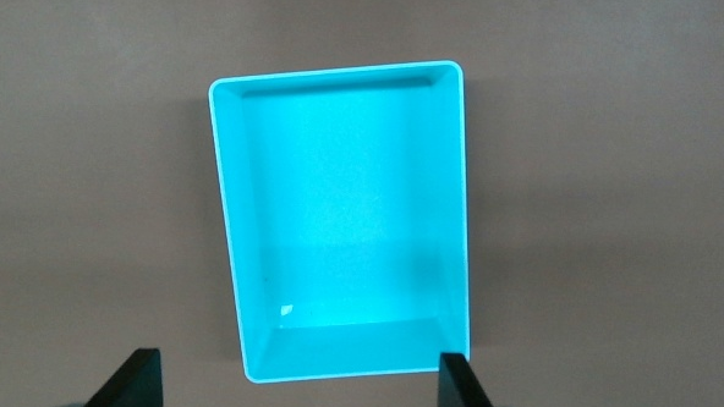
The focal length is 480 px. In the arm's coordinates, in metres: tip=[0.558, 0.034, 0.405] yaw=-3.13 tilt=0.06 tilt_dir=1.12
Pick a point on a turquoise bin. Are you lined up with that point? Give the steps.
Turquoise bin: pixel (341, 163)
Spot straight below the gripper: (331, 184)
Gap right in the picture ≈ 0.012 m
Gap up in the picture ≈ 0.025 m
Picture right, in the arm's axes = (cos(yaw), sin(yaw)) = (cos(-3.13), sin(-3.13)) = (-1.000, -0.012)
Picture up, in the arm's axes = (-sin(yaw), cos(yaw)) = (0.012, -1.000)
Move = gap right · picture right + gap up · picture up = 0.012 · (-1.000, -0.012) + 0.025 · (0.012, -1.000) = (-0.012, -0.025) m
New position = tip + move = (0.558, 0.034) + (-0.012, -0.025) = (0.546, 0.009) m
Distance to move = √((-0.012)² + (-0.025)²) = 0.028 m
Lined up (within 0.02 m)? 0.028 ≥ 0.02, so no
